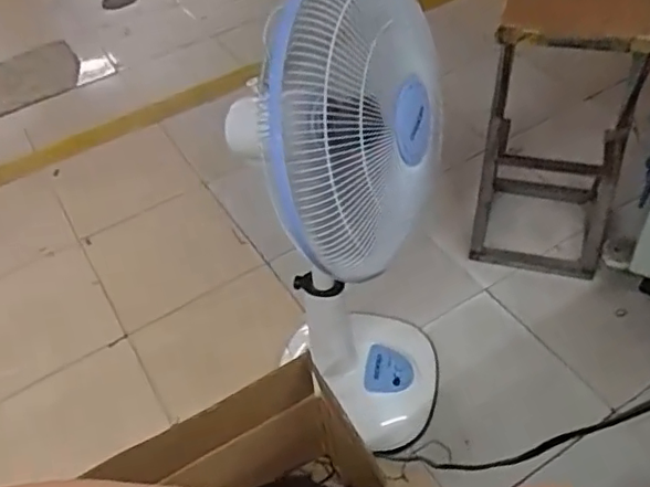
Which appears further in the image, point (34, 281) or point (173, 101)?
point (173, 101)

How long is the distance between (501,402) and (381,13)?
0.989 m

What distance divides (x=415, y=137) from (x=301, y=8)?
23.8cm

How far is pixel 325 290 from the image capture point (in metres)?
1.197

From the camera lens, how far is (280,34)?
0.761 metres

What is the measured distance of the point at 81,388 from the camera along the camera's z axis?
1.603 m

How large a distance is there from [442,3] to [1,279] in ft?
6.347

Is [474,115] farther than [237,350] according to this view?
Yes

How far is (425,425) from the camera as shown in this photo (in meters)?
1.447

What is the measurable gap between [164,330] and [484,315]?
804mm

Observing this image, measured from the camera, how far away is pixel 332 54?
0.725m

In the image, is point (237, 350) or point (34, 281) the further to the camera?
point (34, 281)

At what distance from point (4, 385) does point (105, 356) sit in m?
0.423

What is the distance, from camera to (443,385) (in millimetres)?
1453

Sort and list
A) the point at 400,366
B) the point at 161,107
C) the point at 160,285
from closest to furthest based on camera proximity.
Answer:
the point at 400,366
the point at 160,285
the point at 161,107

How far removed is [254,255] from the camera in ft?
5.758

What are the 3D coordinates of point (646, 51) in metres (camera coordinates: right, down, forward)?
(0.564, -0.338, 1.126)

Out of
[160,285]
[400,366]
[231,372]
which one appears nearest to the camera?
[400,366]

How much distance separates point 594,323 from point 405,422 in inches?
19.75

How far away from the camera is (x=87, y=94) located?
2.552m

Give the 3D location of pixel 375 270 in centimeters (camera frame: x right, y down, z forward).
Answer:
(7.1, 3.7, 90.5)

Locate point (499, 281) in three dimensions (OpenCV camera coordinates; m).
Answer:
(0.441, 0.094, 1.627)

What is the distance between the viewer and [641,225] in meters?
1.459
